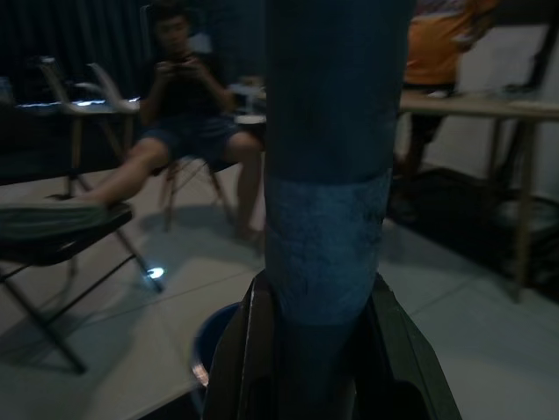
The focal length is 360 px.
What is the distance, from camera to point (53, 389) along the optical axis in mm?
949

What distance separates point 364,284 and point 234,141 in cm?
145.2

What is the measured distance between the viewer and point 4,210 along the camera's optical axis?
916 mm

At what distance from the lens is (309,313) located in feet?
0.24

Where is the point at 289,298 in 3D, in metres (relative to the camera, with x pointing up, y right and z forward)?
(-0.018, 0.002, 0.073)

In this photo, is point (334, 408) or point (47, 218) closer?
point (334, 408)

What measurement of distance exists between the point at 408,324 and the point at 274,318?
0.03 meters

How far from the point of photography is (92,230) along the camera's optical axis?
1.03m

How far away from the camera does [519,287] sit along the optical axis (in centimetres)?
123.1

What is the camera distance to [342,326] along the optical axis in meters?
0.07

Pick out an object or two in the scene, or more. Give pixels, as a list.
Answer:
- broom grip (329, 175)

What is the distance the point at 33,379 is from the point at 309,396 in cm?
119.6

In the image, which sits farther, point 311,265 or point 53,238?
point 53,238

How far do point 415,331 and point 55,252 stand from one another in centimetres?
105.3

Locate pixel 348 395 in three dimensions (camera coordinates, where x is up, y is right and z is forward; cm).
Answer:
(-4.4, 1.7, 8.5)

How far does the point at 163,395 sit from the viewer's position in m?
0.93

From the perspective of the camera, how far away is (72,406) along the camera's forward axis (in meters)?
0.91
